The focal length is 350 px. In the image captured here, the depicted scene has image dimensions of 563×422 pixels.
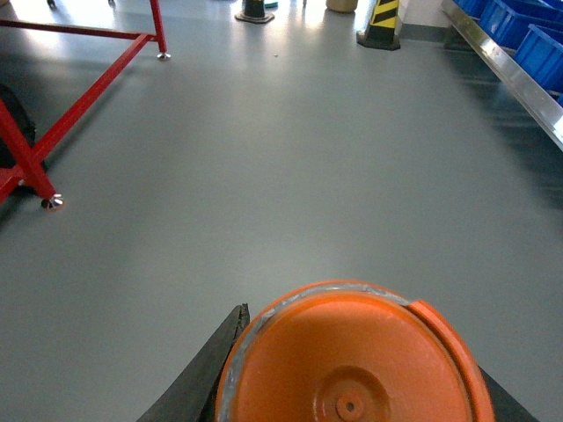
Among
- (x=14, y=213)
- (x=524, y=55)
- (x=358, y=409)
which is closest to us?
(x=358, y=409)

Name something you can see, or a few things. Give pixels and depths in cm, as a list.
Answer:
- shelf rail (510, 75): 179.6 cm
- orange cap (347, 356): 6.5 cm

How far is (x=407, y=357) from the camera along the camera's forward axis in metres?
0.07

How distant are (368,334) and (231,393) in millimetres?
27

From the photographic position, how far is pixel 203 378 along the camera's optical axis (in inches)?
2.60

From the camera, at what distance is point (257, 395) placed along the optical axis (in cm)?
6.3

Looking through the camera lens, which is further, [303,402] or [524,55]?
[524,55]

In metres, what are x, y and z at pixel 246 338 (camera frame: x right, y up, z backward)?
(-0.008, -0.024, -0.070)

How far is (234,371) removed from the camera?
0.217 ft

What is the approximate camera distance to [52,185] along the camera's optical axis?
1339 mm

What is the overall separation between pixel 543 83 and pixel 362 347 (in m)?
2.07

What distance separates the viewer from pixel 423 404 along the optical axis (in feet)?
0.20

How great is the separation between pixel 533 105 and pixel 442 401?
6.508ft

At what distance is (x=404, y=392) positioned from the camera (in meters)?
0.06

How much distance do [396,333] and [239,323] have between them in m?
0.03

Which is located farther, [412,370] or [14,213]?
[14,213]

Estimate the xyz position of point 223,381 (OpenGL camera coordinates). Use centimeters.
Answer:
(-1.2, -3.0, -6.5)

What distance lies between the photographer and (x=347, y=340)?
6.6 centimetres
